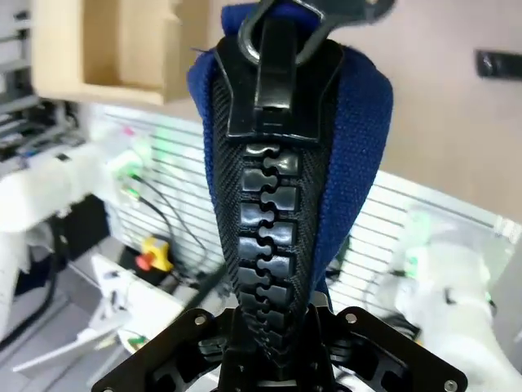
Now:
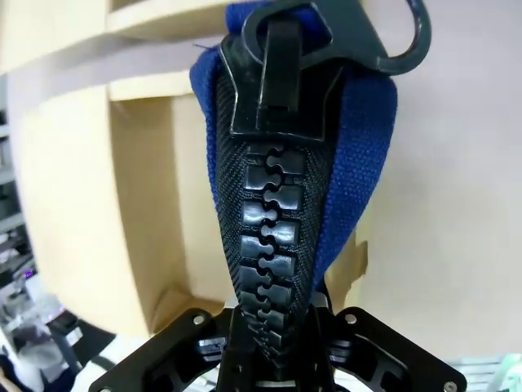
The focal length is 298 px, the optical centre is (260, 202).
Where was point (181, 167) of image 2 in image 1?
out of view
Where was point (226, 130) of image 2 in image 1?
on the gripper
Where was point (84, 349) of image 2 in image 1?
[71, 224]
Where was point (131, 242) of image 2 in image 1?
[89, 26]
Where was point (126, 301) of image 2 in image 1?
[78, 65]
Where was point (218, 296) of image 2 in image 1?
[138, 80]
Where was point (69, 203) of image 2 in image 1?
[65, 14]
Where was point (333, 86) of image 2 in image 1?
on the gripper
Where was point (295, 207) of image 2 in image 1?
moved
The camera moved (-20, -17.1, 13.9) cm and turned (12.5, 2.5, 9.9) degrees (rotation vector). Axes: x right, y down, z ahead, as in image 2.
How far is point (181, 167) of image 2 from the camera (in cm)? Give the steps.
Same point in image 1: out of view, so can't triangulate
Estimated depth ≈ 28.3 cm
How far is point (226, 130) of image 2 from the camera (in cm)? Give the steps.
Same point in image 1: it moves with the camera, so can't triangulate
Estimated depth ≈ 6.9 cm
